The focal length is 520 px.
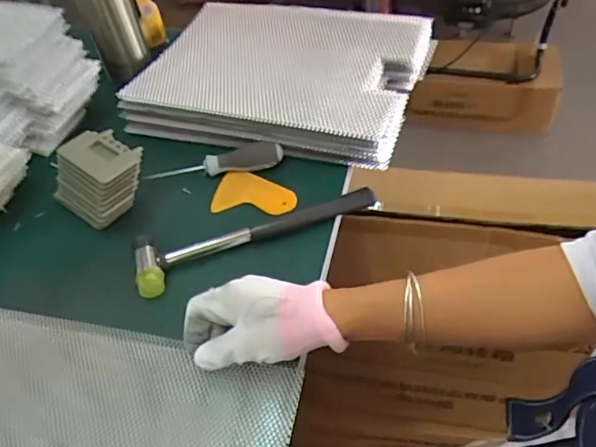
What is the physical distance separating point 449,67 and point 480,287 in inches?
54.38

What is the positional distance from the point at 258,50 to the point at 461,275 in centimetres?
61.7

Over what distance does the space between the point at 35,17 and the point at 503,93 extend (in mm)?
1412

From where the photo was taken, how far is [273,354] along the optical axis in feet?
1.223

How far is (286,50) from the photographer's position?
33.46 inches

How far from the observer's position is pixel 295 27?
78.7 centimetres

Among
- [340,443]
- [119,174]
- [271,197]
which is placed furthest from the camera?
[340,443]

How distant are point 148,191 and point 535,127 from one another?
4.969 ft

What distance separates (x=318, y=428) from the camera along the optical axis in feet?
3.149

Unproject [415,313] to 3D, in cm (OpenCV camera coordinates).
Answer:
(8.5, 6.5, 37.7)

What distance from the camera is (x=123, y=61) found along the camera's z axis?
721 mm

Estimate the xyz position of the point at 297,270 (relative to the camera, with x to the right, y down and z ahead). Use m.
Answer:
(0.000, 0.048, 0.525)

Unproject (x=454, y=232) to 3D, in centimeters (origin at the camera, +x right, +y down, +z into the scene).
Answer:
(17.7, 1.0, 58.8)

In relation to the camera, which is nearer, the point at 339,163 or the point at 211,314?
the point at 211,314

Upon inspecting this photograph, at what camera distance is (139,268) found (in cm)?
48.6

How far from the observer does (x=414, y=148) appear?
1.941m

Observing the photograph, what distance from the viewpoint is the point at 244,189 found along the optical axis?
0.559 m

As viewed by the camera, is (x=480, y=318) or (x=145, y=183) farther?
(x=145, y=183)

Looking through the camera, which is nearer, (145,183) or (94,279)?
(94,279)

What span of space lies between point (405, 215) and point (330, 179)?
7.45 inches

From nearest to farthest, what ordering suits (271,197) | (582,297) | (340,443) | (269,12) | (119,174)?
(582,297) < (119,174) < (271,197) < (269,12) < (340,443)

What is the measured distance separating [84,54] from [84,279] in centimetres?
28.9

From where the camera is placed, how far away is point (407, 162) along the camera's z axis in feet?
6.588
